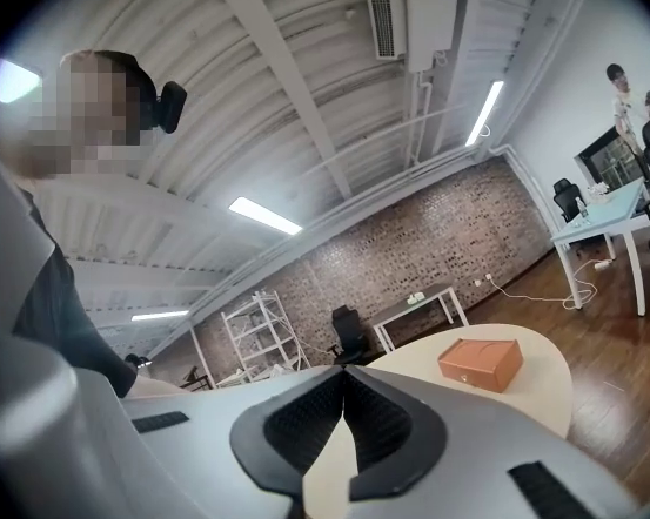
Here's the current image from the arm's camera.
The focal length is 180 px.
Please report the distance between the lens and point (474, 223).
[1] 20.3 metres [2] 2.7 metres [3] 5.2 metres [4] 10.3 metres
[2]
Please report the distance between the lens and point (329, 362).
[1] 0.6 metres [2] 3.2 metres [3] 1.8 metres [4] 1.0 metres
[2]
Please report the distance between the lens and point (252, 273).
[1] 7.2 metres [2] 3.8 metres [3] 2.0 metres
[2]
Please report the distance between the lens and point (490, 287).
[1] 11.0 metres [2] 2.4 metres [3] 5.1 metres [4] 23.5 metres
[2]
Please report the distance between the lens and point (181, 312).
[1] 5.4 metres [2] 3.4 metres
[2]
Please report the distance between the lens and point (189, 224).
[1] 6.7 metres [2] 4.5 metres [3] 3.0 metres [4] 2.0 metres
[4]
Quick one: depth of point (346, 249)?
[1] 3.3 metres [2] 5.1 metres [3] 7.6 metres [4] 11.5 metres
[1]
